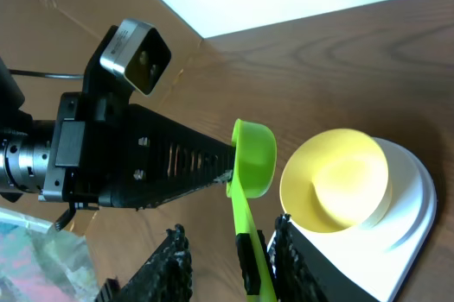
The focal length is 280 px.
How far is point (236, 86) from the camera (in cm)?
69.0
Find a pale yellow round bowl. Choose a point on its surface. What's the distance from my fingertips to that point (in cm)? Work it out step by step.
Where the fingertips would meet: pixel (221, 252), depth ≈ 9.5 cm
Pale yellow round bowl: pixel (335, 185), depth ≈ 33.0 cm
Forward = object depth − fingertip depth = 33.0 − 9.5 = 23.5 cm
Right of the fingertips ≈ 13.3 cm
Down from the fingertips ≈ 0.8 cm
Distance = √(forward² + right² + down²) = √(23.5² + 13.3² + 0.8²) = 27.0 cm
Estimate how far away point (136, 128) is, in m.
0.178
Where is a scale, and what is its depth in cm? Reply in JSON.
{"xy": [372, 254], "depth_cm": 28.3}
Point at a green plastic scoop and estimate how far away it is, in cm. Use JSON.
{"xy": [254, 142], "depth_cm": 15.5}
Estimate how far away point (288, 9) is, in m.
0.631
